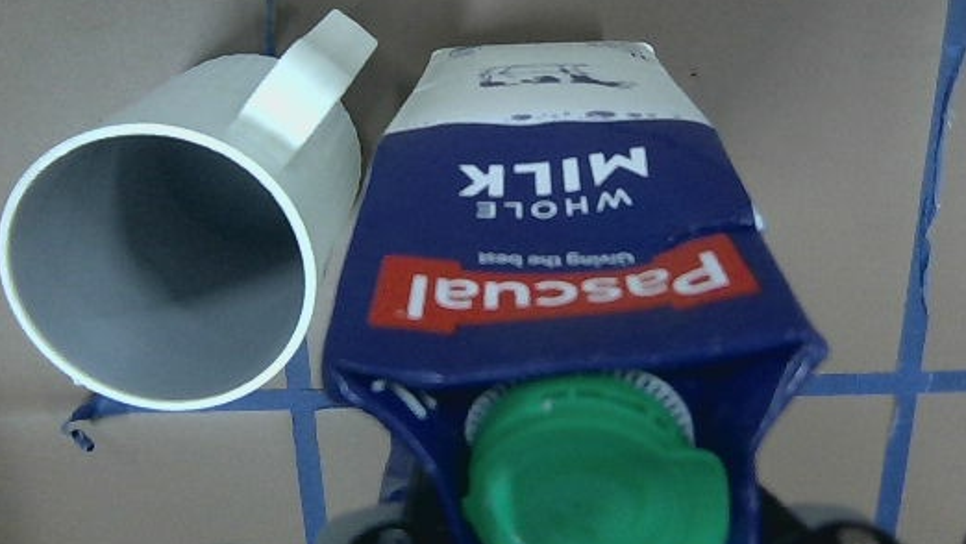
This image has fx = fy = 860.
Prompt: Work out how far the gripper fingertips are from the green cap at [593, 494]. (in inches)
Response: around 2 inches

